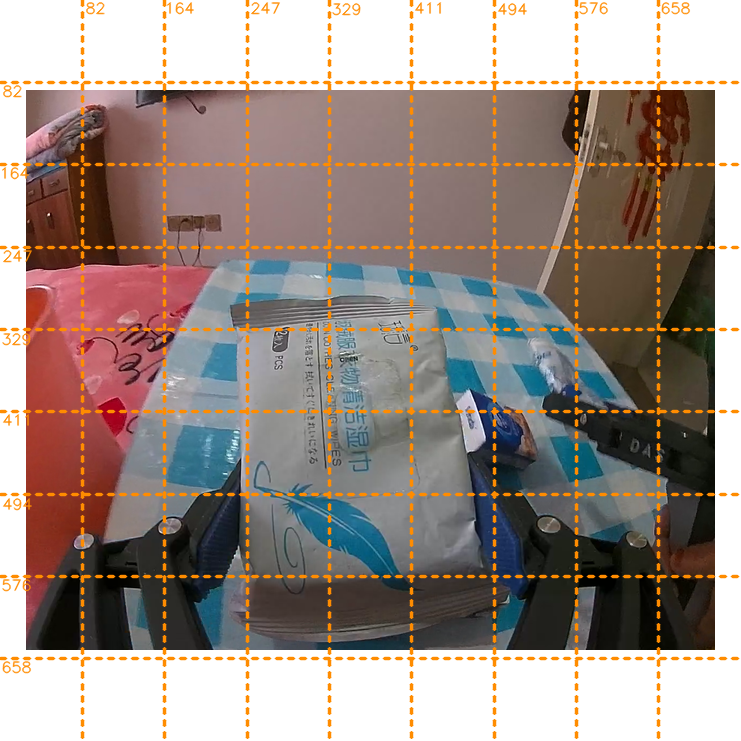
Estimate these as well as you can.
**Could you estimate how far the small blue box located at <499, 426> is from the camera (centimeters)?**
23.5 cm

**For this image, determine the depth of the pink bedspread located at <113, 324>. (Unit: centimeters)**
48.4 cm

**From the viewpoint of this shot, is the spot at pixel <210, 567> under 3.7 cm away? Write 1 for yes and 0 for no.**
0

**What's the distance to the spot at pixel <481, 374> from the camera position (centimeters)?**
34.6 cm

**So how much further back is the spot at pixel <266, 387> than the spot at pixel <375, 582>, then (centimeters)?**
3.3 cm

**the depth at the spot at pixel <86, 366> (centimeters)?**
40.5 cm

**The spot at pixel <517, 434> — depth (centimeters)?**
24.1 cm

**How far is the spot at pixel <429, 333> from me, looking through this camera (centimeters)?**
13.3 cm

